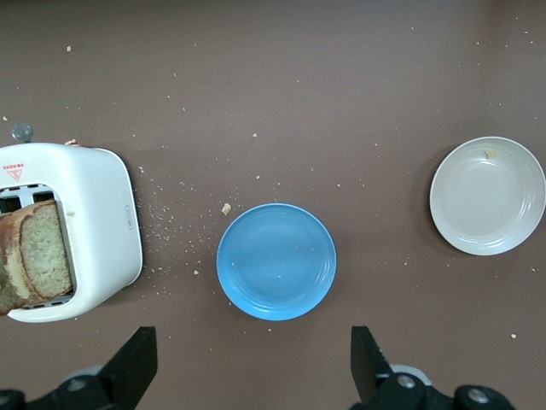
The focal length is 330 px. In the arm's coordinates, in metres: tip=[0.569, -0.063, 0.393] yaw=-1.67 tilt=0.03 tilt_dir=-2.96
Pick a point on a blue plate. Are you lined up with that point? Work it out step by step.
Blue plate: at (275, 260)
Going straight down, the gripper lands at: (268, 219)
Gap right in the picture ~ 0.011 m
Gap up in the picture ~ -0.072 m
Picture right, in the arm's axes = (cos(yaw), sin(yaw)) = (cos(-1.67), sin(-1.67)) = (-0.099, -0.995)
Picture up, in the arm's axes = (-sin(yaw), cos(yaw)) = (0.995, -0.099)
Move = gap right * picture right + gap up * picture up = 0.011 * (-0.099, -0.995) + (-0.072) * (0.995, -0.099) = (-0.073, -0.004) m
New position = tip + move = (0.569, -0.063) + (-0.073, -0.004) = (0.496, -0.067) m
Length of the move = sqrt((-0.073)**2 + (-0.004)**2) = 0.073 m
Lined up (within 0.02 m)? 0.073 >= 0.02, so no
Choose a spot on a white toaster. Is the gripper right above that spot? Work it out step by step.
White toaster: at (88, 181)
Going straight down, the gripper lands at: (268, 219)
Gap right in the picture ~ -0.224 m
Gap up in the picture ~ 0.072 m
Picture right, in the arm's axes = (cos(yaw), sin(yaw)) = (cos(-1.67), sin(-1.67)) = (-0.099, -0.995)
Picture up, in the arm's axes = (-sin(yaw), cos(yaw)) = (0.995, -0.099)
Move = gap right * picture right + gap up * picture up = -0.224 * (-0.099, -0.995) + 0.072 * (0.995, -0.099) = (0.094, 0.216) m
New position = tip + move = (0.569, -0.063) + (0.094, 0.216) = (0.663, 0.153) m
Length of the move = sqrt(0.094**2 + 0.216**2) = 0.236 m
Lined up (within 0.02 m)? 0.236 >= 0.02, so no
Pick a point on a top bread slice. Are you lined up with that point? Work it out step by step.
Top bread slice: at (32, 254)
Going straight down, the gripper lands at: (268, 219)
Gap right in the picture ~ -0.247 m
Gap up in the picture ~ -0.001 m
Picture right, in the arm's axes = (cos(yaw), sin(yaw)) = (cos(-1.67), sin(-1.67)) = (-0.099, -0.995)
Picture up, in the arm's axes = (-sin(yaw), cos(yaw)) = (0.995, -0.099)
Move = gap right * picture right + gap up * picture up = -0.247 * (-0.099, -0.995) + (-0.001) * (0.995, -0.099) = (0.023, 0.246) m
New position = tip + move = (0.569, -0.063) + (0.023, 0.246) = (0.592, 0.183) m
Length of the move = sqrt(0.023**2 + 0.246**2) = 0.247 m
Lined up (within 0.02 m)? 0.247 >= 0.02, so no
